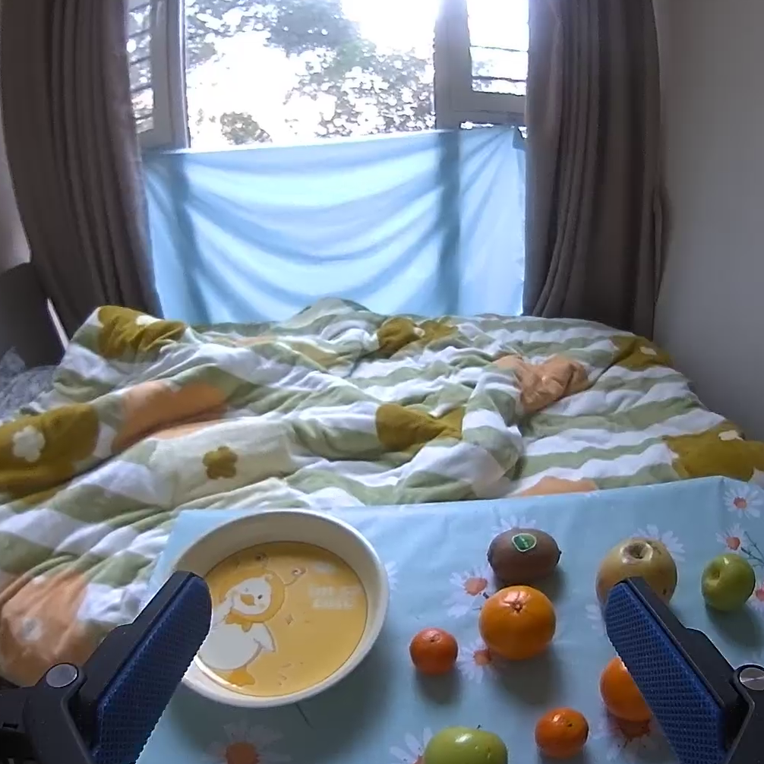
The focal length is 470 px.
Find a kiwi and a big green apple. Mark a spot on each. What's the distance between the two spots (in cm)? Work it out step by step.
Kiwi: pixel (521, 555), depth ≈ 38.4 cm
Big green apple: pixel (462, 761), depth ≈ 22.7 cm
Difference in the image plane ≈ 11.1 cm
Depth difference = 38.4 − 22.7 = 15.7 cm
Distance = √(difference in the image plane² + depth difference²) = √(11.1² + 15.7²) = 19.2 cm
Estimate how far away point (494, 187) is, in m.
1.408
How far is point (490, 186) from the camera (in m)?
1.407
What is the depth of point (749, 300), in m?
0.902
